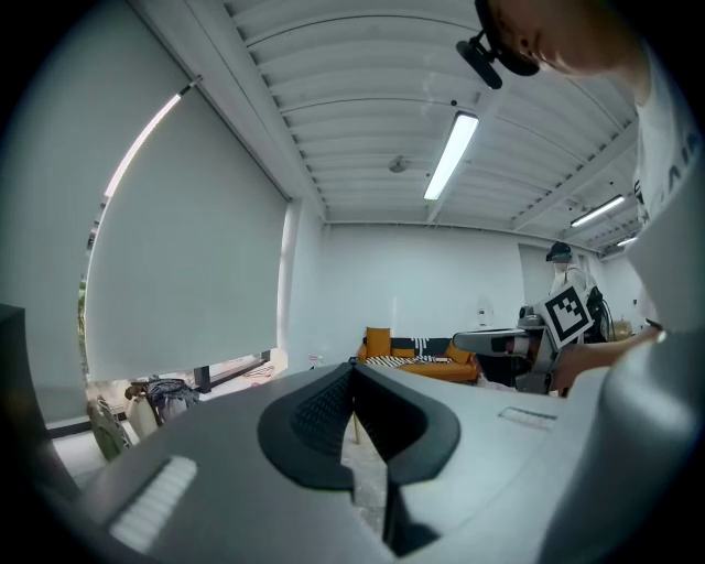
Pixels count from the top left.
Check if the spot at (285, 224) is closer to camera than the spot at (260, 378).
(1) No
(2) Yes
(1)
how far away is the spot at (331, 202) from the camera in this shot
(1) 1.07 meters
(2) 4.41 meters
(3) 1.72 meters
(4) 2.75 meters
(4)
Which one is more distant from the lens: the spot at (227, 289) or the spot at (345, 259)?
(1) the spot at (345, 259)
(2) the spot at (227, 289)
(1)
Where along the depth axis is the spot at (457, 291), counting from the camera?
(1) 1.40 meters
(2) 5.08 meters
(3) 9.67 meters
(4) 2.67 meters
(4)
